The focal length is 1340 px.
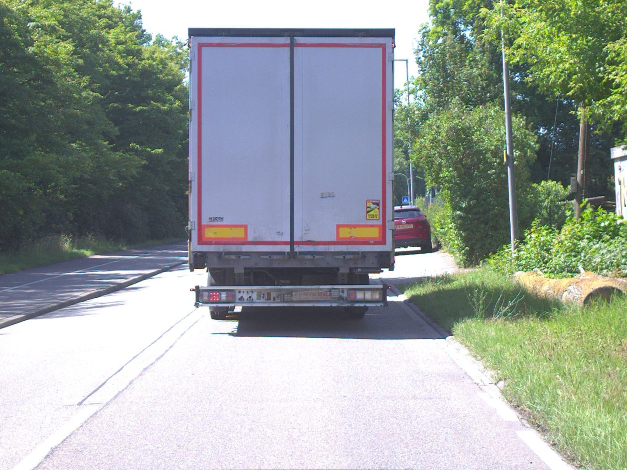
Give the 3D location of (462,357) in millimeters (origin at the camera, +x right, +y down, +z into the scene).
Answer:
(1550, 1267, 13977)

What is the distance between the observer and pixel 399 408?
1021 cm

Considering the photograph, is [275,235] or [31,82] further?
[31,82]

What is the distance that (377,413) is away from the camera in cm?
1003

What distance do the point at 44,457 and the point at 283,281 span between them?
10.5 meters

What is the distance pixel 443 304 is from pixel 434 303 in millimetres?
1264

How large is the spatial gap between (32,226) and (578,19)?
4085 cm

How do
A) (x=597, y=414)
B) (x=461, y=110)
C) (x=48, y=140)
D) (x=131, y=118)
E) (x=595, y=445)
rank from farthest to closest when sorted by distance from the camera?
1. (x=131, y=118)
2. (x=48, y=140)
3. (x=461, y=110)
4. (x=597, y=414)
5. (x=595, y=445)

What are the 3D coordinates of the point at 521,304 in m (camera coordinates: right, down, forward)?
(2.77, 0.91, 17.88)

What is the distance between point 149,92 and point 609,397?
63.7 metres

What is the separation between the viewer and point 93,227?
223 feet

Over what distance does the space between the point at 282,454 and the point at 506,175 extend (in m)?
24.6

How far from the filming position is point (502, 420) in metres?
9.55

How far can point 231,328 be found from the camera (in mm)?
16921

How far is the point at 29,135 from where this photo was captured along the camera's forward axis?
48.3 metres

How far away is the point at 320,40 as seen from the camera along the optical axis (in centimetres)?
1619

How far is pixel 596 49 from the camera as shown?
18.2m

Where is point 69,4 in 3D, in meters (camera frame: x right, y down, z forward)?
(-10.58, -9.92, 58.17)

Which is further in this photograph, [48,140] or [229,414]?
[48,140]

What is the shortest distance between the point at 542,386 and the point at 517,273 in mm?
11972

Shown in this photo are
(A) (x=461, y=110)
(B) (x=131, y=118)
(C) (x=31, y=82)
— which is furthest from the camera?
(B) (x=131, y=118)

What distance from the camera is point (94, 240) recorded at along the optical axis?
61.6 meters

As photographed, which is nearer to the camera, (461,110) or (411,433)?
(411,433)
